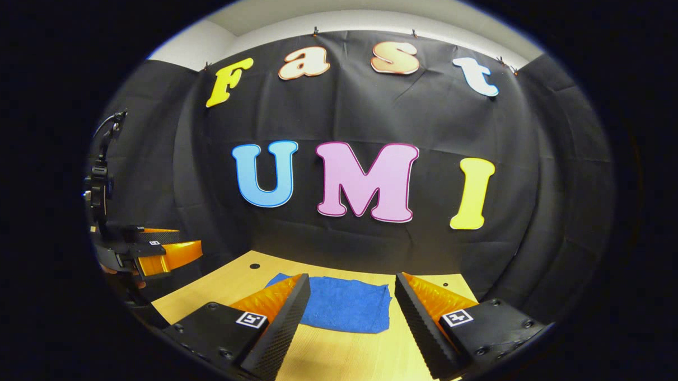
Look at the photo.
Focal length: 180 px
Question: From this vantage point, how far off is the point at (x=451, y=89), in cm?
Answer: Looks like 46.5 centimetres.

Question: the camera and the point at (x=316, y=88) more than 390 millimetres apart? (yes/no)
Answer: Yes.

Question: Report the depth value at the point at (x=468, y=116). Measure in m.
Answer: Somewhere near 0.470 metres.

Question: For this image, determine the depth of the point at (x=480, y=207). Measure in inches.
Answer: The point at (x=480, y=207) sits about 20.4 inches away.

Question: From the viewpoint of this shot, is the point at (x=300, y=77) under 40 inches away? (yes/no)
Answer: Yes.

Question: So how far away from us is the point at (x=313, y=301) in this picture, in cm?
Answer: Estimated at 51.0 centimetres.

